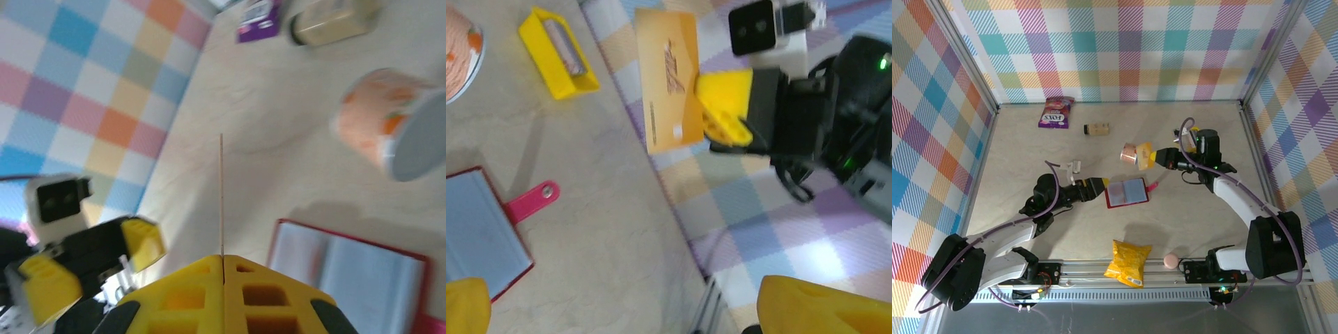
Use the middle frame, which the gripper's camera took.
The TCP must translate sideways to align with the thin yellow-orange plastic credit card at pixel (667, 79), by 2.9 centimetres right.
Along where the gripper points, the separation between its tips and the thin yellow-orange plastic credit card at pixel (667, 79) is 14.3 centimetres.
